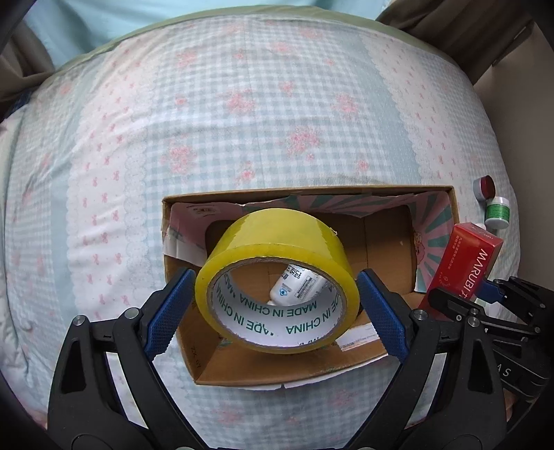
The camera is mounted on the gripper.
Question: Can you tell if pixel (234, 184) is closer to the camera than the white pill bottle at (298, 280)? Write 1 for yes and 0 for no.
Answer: 0

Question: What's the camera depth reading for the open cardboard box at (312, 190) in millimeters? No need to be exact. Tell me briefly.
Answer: The open cardboard box at (312, 190) sits about 173 mm away.

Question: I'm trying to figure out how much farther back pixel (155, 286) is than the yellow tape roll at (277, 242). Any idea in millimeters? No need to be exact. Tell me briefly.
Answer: 135 mm.

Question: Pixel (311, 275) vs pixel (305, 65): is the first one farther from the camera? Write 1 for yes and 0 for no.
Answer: 0

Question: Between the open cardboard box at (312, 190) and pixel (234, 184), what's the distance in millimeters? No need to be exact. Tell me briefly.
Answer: 123 mm

